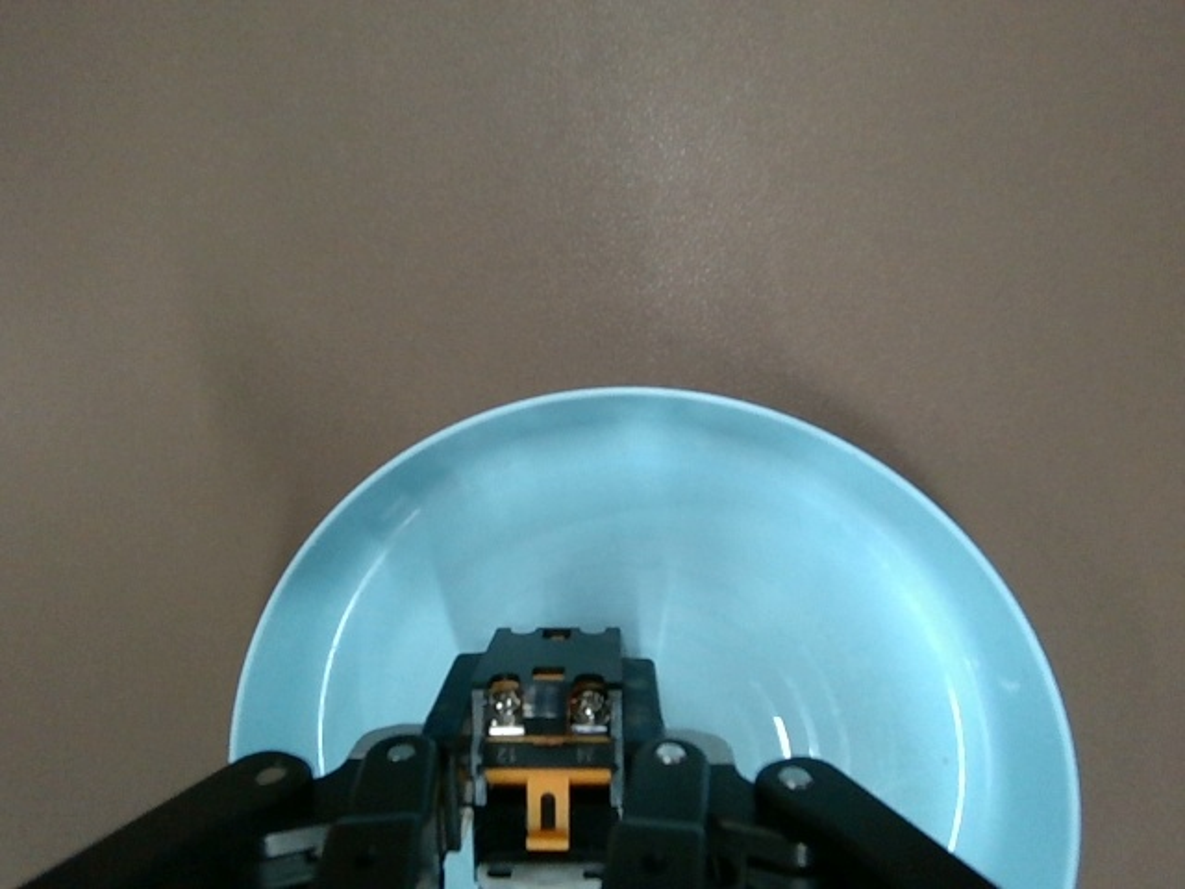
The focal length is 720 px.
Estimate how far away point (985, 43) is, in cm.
15.6
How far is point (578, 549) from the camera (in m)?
0.170
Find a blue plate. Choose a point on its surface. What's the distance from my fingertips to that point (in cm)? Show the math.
Where the fingertips would meet: at (553, 723), depth ~ 16.4 cm
Blue plate: at (817, 615), depth ~ 16.5 cm
Forward = object depth - fingertip depth = 16.5 - 16.4 = 0.1 cm
Right of the fingertips ~ 6.1 cm
Down from the fingertips ~ -2.5 cm
Straight-line distance = sqrt(forward**2 + right**2 + down**2) = sqrt(0.1**2 + 6.1**2 + (-2.5)**2) = 6.6 cm
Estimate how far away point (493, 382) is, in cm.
17.2
